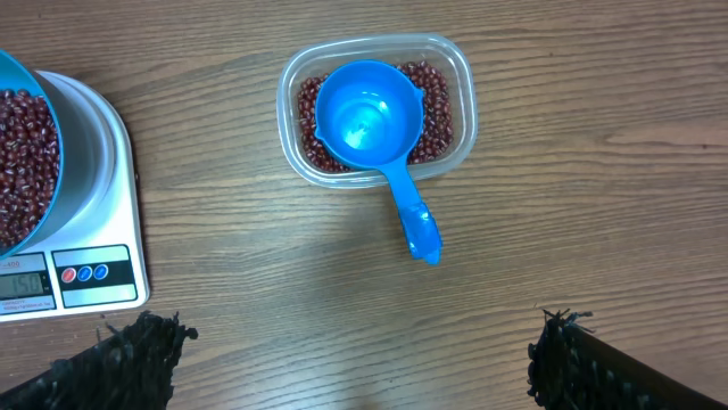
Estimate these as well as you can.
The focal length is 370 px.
In the left-right direction, the scale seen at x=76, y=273 is displaced from the claw by 26.2cm left.
In the left-right direction, the blue scoop is displaced from the claw by 0.7cm right.
In the gripper frame, the vertical correction needed to align with the blue scoop is 0.8cm up.
